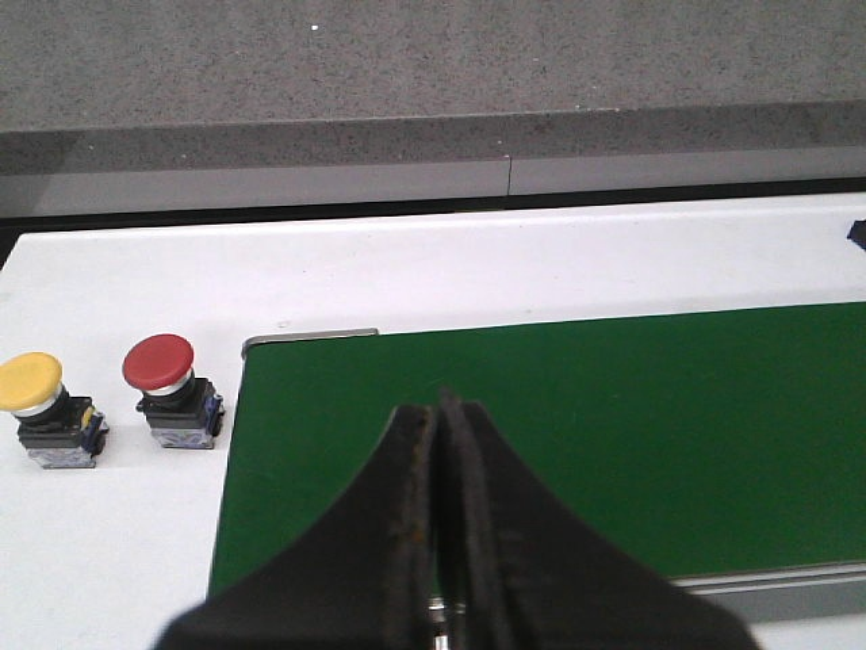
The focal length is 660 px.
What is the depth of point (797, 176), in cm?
56.9
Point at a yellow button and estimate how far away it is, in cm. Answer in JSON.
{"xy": [29, 375], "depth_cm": 36.6}
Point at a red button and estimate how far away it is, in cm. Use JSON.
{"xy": [157, 362], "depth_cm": 37.1}
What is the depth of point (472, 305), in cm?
49.7
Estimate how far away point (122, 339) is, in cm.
48.1
